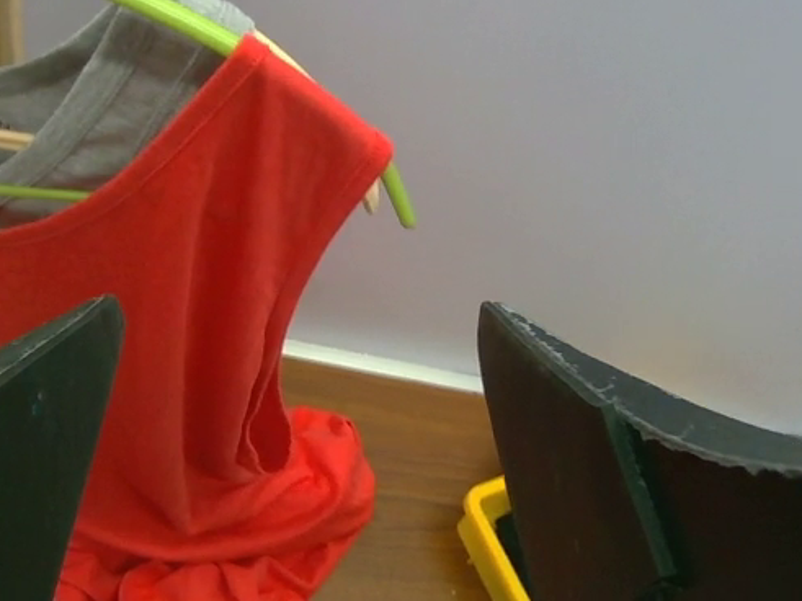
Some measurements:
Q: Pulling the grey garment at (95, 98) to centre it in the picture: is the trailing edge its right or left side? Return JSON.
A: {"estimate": "left"}
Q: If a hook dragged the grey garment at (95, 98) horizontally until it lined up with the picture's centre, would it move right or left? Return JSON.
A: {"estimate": "right"}
